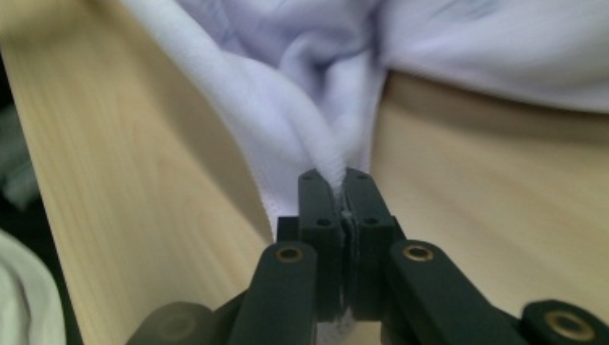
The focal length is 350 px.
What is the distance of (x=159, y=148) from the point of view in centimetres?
21.4

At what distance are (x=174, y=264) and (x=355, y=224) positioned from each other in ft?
0.385

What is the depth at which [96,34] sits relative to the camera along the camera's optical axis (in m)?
0.320

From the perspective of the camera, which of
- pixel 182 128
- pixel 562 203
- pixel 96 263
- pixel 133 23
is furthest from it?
pixel 133 23

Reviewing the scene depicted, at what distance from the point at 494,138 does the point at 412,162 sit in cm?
4.0

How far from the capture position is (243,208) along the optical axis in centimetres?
17.5

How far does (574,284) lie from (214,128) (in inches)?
7.32

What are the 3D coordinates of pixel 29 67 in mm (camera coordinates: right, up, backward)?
(-249, 96, -315)

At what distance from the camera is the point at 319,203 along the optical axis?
8.8 centimetres

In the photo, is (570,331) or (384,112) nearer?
(570,331)

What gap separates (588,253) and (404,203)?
0.225 feet

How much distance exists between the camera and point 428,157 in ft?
0.551

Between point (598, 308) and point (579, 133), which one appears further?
point (579, 133)

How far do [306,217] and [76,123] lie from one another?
237 mm

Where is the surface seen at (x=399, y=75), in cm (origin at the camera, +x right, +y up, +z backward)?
(5.5, 5.6, -20.4)

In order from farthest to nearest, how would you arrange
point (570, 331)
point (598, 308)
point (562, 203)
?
point (562, 203), point (598, 308), point (570, 331)

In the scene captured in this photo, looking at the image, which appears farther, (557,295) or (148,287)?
(148,287)

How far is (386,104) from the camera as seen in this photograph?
193 millimetres

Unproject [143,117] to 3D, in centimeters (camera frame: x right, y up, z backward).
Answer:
(-10.8, 3.7, -23.4)

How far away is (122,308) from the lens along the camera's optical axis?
159mm

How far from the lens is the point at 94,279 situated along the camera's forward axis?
17.1cm

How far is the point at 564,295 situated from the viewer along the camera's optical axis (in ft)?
0.409

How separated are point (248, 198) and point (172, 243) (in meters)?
0.044
